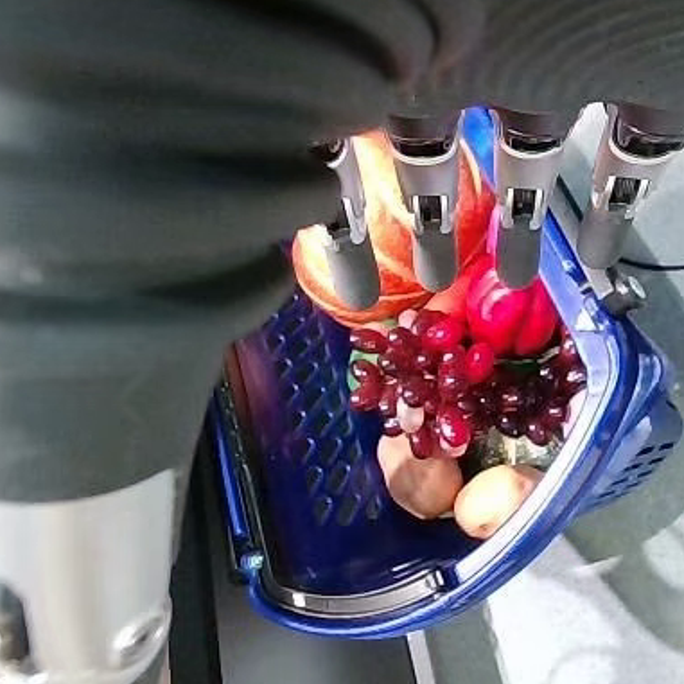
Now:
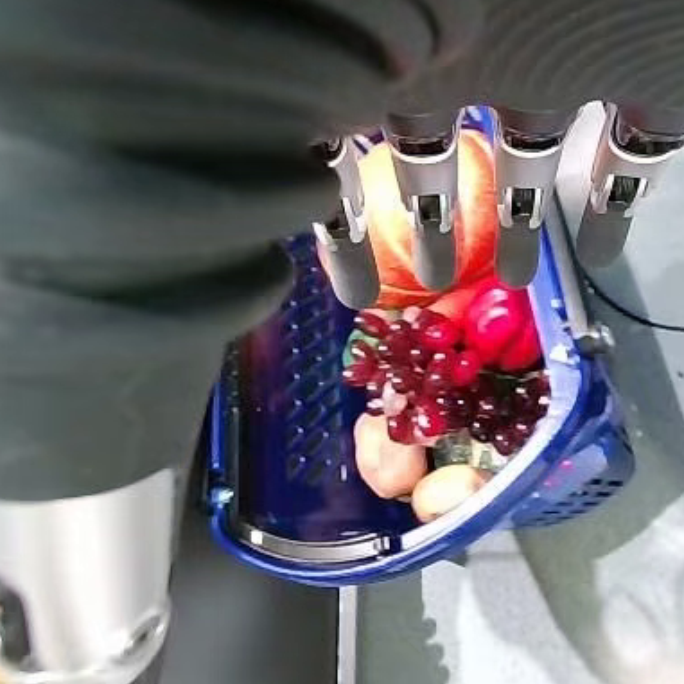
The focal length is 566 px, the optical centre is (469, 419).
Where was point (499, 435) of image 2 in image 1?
[531, 425]
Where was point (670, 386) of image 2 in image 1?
out of view
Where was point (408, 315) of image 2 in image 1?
[404, 320]
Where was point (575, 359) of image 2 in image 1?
[604, 323]
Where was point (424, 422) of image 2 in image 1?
[448, 432]
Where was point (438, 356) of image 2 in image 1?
[447, 357]
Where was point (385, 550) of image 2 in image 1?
[440, 586]
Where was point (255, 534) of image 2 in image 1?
[297, 596]
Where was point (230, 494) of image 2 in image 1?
[261, 558]
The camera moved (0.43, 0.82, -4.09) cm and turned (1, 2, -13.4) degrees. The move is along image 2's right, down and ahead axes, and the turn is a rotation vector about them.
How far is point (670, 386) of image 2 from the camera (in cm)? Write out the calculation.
Same point in image 1: out of view, so can't triangulate
Estimated depth: about 63.2 cm
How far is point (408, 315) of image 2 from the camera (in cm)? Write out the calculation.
Same point in image 1: (404, 320)
Lens distortion: small
With the camera's turn undone = (404, 320) rotated by (-1, -2, 13.4) degrees = (408, 315)
Shift in x = 408 - 408 = 0 px, too small to triangulate
Estimated depth: about 46.3 cm
